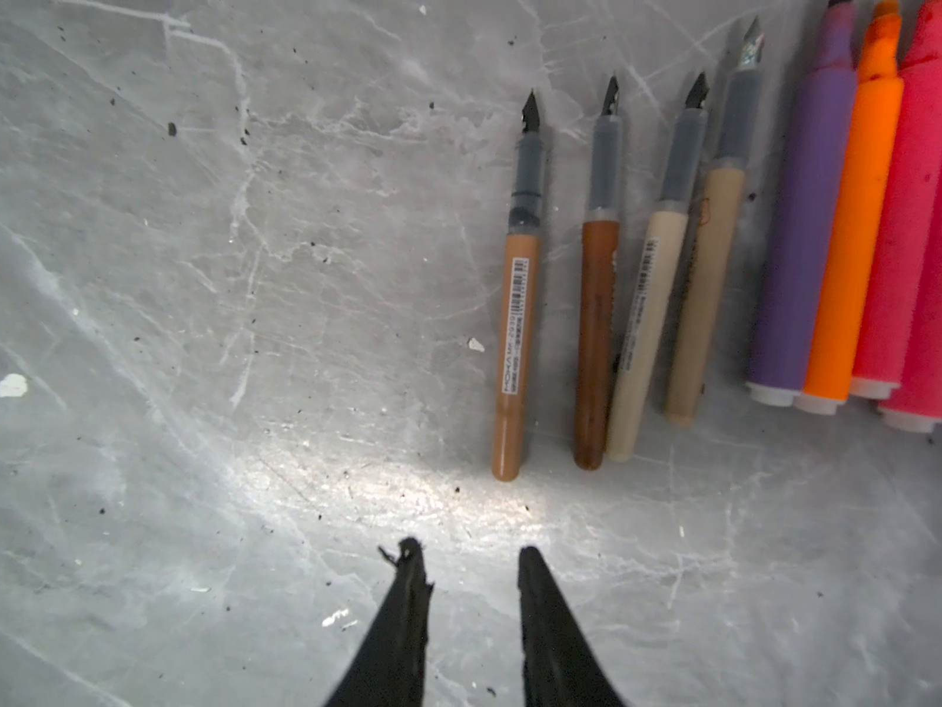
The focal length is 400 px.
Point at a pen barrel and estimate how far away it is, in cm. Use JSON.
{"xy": [521, 258], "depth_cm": 13.0}
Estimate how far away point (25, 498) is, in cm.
15.2
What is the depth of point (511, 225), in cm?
13.1
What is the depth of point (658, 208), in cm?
13.1
